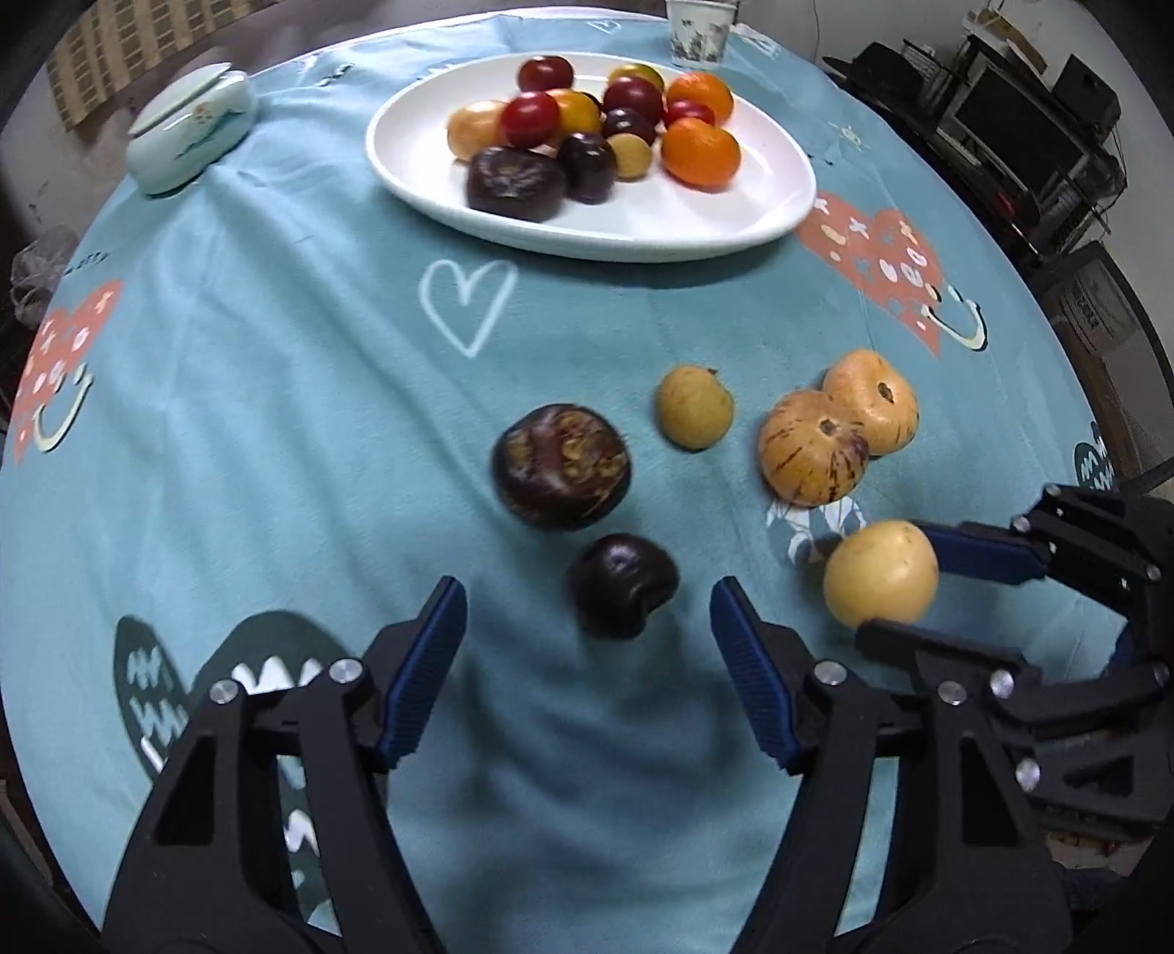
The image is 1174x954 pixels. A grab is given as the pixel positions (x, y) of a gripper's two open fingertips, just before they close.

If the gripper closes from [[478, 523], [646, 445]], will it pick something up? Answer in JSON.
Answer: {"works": true}

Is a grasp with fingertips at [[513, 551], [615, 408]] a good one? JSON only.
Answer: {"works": true}

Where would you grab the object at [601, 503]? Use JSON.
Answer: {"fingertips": [[459, 456], [662, 489]]}

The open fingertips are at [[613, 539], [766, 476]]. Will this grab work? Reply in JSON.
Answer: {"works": false, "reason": "finger_hits_object"}

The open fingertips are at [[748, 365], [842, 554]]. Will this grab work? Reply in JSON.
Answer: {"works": false, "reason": "blocked"}

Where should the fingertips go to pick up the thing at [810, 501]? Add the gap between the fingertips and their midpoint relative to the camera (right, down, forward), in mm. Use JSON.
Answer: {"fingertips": [[697, 468], [875, 458]], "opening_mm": 82, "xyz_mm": [77, -1, 152]}

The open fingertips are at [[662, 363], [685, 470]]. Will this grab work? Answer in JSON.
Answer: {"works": true}

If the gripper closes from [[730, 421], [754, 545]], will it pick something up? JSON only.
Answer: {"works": false, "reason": "finger_hits_object"}

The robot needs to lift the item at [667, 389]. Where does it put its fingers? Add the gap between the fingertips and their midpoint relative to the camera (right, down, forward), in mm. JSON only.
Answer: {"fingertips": [[675, 351], [698, 484]], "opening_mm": 53, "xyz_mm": [35, -19, 157]}

